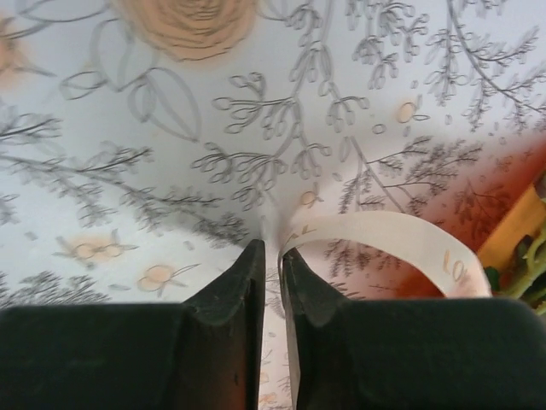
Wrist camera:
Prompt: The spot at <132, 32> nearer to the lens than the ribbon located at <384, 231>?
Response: Yes

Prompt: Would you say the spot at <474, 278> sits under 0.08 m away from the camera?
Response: No

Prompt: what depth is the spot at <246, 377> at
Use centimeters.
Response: 8.7 cm

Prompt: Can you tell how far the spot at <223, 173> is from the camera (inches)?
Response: 4.9 in

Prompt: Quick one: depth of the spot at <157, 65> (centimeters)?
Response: 9.4 cm

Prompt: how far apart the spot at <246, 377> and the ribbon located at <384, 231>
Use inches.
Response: 4.4 in

